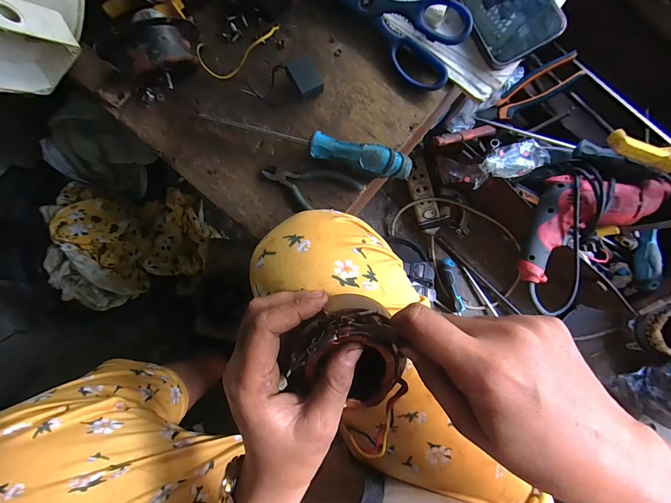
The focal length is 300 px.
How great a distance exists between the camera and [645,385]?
53.9cm

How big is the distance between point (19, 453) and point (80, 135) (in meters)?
0.593

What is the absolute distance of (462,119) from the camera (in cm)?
53.5

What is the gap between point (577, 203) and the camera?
45.4cm

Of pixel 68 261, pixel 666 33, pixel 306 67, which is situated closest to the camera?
pixel 306 67

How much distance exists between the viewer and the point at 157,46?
29.3 centimetres

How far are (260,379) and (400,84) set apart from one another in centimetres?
33.4

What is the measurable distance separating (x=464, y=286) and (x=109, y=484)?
2.026 ft

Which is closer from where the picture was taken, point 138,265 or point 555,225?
point 555,225

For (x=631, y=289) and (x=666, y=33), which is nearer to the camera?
(x=666, y=33)

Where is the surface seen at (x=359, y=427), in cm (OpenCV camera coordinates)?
(2.2, 16.2, 27.7)

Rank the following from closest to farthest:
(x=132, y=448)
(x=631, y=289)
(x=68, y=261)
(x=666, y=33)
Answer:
(x=132, y=448) → (x=666, y=33) → (x=631, y=289) → (x=68, y=261)

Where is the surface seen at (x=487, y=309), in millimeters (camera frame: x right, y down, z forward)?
(321, 122, 634)

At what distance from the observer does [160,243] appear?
65.5 centimetres

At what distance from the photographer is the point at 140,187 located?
68.8 centimetres

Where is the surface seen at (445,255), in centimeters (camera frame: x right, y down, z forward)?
(23.8, 0.8, 65.1)

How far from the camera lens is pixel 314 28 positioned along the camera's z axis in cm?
35.5

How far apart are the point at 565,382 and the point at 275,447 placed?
0.522 feet

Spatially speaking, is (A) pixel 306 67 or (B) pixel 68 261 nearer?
(A) pixel 306 67

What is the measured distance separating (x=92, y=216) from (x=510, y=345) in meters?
0.770

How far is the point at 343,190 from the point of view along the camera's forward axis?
348 millimetres

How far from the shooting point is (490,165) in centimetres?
50.3

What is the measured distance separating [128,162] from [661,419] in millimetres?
1133
